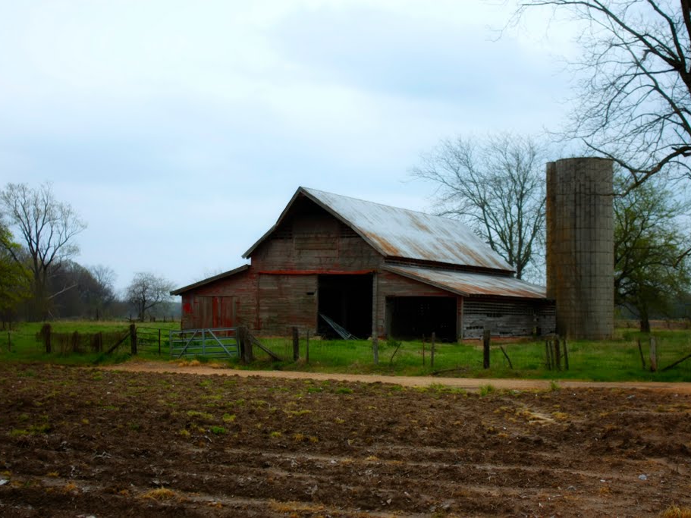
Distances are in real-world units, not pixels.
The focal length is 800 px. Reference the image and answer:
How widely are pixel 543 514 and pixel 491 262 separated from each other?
3884 centimetres

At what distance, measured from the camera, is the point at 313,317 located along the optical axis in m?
36.0

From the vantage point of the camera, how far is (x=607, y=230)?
3735 cm

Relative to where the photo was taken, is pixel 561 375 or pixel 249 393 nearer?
pixel 249 393

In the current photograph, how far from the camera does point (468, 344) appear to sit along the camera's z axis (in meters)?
32.9

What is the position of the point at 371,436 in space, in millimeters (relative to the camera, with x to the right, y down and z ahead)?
(396, 2723, 12214)

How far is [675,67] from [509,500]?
54.6ft

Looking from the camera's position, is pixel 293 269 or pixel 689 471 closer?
pixel 689 471

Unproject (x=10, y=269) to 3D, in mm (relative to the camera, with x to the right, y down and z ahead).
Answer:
(-16015, 508, 38304)

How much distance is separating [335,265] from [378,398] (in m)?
20.1

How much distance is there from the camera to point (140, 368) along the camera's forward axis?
25.0 metres

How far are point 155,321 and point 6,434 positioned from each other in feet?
191

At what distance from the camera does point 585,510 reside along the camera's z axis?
8237 mm

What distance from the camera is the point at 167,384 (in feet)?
61.5

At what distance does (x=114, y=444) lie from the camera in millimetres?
11339

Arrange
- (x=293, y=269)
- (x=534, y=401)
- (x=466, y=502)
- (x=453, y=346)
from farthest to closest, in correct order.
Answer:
(x=293, y=269) > (x=453, y=346) > (x=534, y=401) > (x=466, y=502)

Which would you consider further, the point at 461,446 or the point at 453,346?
the point at 453,346

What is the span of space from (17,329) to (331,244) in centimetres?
2333

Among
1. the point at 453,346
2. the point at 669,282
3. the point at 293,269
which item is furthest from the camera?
the point at 669,282

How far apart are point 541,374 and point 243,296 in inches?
765

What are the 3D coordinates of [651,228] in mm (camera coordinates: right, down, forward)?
(17864, -1768, 46178)

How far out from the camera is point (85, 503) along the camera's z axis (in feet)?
28.1

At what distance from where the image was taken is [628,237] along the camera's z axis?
45825 millimetres
